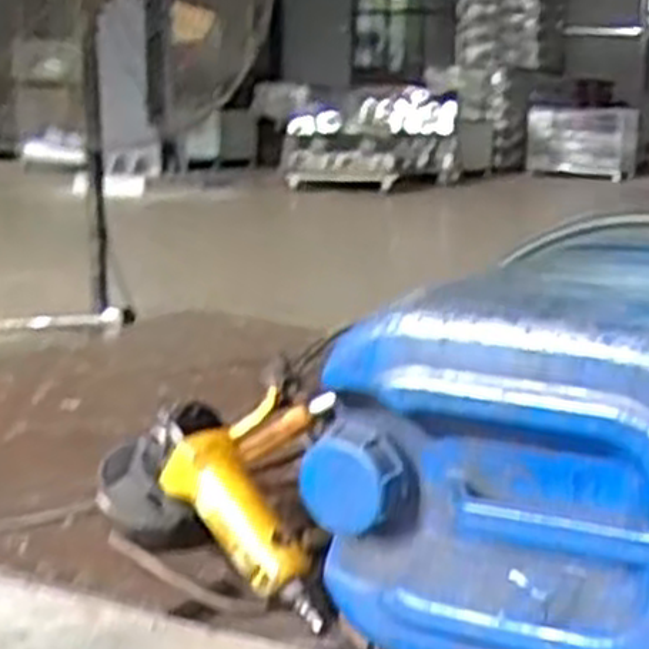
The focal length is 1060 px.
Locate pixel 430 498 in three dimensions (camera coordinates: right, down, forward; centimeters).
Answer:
(6.8, 11.1, 67.3)

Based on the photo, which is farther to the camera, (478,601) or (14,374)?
(14,374)

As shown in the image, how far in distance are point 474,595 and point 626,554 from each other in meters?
0.106

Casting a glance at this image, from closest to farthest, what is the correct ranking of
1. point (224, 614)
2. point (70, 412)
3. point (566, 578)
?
point (566, 578) → point (224, 614) → point (70, 412)

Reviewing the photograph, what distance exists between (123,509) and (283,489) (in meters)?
0.186

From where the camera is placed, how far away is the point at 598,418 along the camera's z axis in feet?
1.842

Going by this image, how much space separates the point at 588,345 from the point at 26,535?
0.497m

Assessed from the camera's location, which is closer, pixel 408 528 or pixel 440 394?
pixel 440 394

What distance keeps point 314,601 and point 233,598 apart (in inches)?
2.23

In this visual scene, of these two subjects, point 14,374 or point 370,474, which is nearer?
point 370,474

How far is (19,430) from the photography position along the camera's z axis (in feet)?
3.818

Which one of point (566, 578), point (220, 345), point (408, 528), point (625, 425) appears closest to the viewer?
point (625, 425)

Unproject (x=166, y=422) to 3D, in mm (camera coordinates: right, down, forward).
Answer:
(-114, 73, 809)

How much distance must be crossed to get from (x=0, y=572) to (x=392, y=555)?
306 mm

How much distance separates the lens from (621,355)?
562mm

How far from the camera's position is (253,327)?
5.291 feet

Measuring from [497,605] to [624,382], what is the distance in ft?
0.535

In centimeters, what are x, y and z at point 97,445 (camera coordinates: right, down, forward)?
(-21.8, 11.9, 108.4)

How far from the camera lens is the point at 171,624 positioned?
72.4 cm

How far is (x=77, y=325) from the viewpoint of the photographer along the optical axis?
166.0cm

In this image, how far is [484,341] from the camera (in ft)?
1.985

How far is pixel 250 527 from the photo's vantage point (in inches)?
30.06

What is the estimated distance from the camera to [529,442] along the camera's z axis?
62.0 cm
